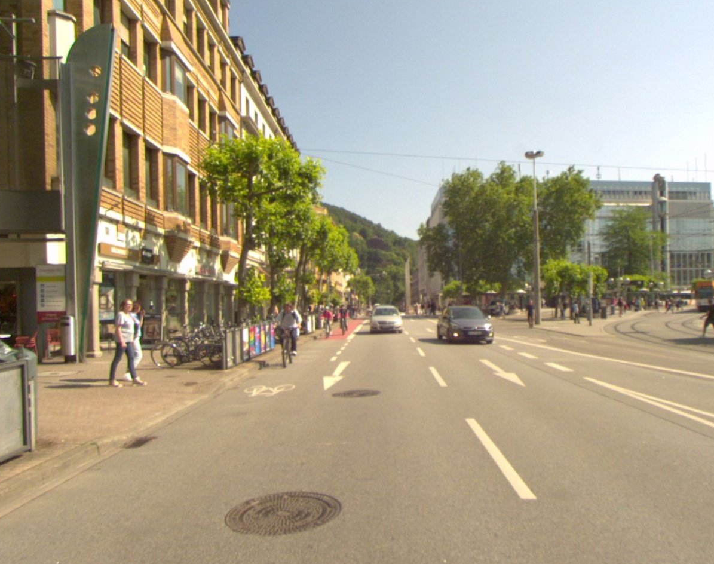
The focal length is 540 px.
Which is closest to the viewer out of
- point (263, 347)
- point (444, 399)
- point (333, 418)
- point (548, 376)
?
point (333, 418)

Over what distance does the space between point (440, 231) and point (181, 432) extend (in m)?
61.6

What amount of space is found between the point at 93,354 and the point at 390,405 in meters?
10.7

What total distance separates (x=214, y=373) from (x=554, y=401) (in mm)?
8008

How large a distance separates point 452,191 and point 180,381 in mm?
55552

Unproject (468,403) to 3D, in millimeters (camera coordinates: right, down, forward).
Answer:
(1779, 1926, 8481)

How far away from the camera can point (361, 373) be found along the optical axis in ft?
43.2

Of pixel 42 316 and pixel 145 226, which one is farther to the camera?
pixel 145 226

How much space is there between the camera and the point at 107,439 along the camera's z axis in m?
7.19

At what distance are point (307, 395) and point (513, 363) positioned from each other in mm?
6462

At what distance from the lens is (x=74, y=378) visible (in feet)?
40.5

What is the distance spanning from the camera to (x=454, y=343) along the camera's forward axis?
20822 millimetres

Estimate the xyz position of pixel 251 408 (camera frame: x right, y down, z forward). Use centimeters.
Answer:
(-179, 217, 928)

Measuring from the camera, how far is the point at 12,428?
5419 millimetres

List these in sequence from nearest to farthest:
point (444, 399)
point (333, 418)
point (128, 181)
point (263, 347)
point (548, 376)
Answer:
1. point (333, 418)
2. point (444, 399)
3. point (548, 376)
4. point (263, 347)
5. point (128, 181)

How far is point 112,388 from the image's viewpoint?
10.2m

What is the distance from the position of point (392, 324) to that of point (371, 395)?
61.5ft

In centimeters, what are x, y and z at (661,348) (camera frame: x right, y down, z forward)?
(1069, 232, 1863)

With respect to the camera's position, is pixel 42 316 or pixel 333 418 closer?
pixel 333 418

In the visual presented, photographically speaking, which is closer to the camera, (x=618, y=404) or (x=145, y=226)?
(x=618, y=404)

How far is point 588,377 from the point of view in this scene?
11.5 m

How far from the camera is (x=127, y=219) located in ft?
58.9

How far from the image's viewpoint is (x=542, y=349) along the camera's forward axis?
18.1 m
